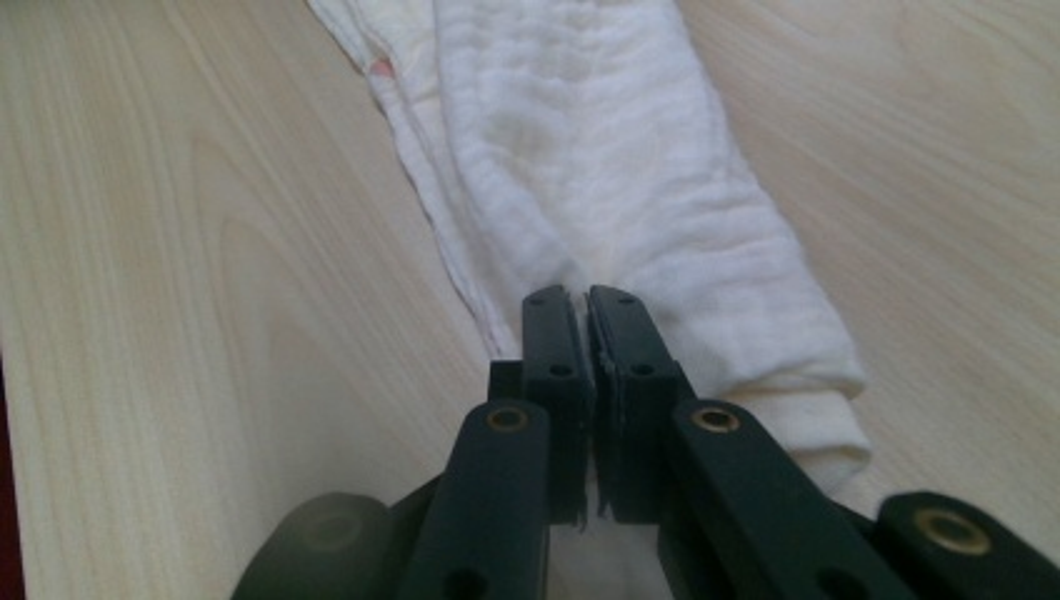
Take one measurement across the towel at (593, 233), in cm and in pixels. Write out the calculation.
Real size ≈ 6.7 cm
Opposite edges: (464, 301), (741, 156)
Size in the image = √((741 - 464)² + (301 - 156)²) = 313 px
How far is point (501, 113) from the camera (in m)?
0.143
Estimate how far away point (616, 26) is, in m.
0.151
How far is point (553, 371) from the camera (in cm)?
7.9
